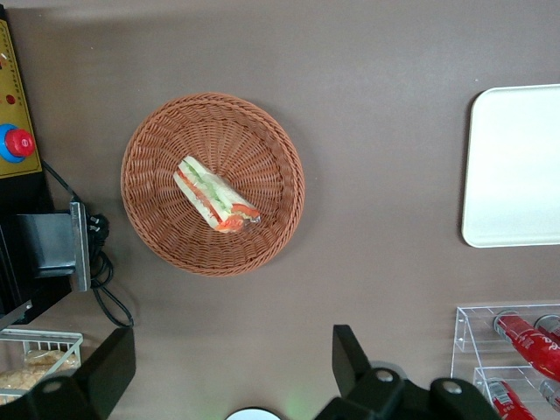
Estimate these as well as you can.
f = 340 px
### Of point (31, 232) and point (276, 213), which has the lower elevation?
point (276, 213)

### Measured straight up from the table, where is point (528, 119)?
0.0 cm

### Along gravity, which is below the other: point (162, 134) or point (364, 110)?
point (364, 110)

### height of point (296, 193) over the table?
5.8 cm

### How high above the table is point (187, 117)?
2.7 cm

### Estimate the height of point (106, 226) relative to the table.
1.7 cm

